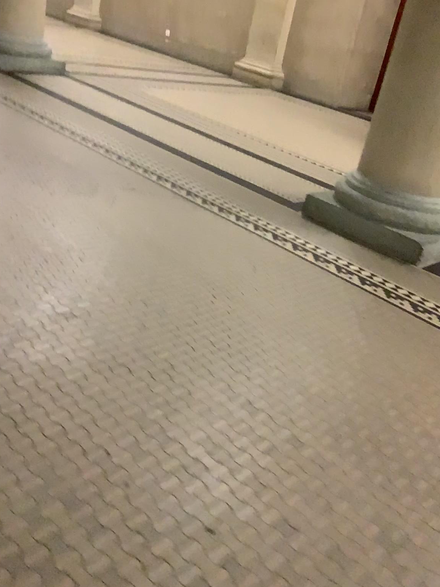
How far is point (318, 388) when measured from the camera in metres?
1.80

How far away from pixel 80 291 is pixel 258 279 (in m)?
0.72

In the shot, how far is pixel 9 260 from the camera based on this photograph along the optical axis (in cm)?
217

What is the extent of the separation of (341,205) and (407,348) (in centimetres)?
123

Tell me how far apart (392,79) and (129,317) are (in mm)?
1845

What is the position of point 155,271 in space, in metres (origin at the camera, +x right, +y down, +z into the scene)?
(-0.24, -0.08, 2.30)

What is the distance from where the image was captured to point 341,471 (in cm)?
148

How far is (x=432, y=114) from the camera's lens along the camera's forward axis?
2.81 meters

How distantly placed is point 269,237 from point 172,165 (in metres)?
1.15

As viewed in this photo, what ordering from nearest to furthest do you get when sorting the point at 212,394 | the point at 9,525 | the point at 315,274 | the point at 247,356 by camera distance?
the point at 9,525 → the point at 212,394 → the point at 247,356 → the point at 315,274

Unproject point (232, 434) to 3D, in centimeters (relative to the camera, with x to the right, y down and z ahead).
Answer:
(3, 35, 154)

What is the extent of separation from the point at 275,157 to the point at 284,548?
353 cm

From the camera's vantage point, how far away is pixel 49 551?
3.71ft

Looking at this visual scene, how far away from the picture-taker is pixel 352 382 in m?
1.86

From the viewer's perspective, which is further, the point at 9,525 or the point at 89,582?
the point at 9,525

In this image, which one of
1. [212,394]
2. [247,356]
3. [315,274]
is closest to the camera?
[212,394]

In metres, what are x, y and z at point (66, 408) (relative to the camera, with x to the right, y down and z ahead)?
(-0.37, 0.28, 1.50)

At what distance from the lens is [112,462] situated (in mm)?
1369

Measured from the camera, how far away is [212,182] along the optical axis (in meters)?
3.58

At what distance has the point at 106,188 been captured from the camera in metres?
3.13

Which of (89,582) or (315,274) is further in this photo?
(315,274)

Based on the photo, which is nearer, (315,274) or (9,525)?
(9,525)

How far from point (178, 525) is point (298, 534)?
9.9 inches
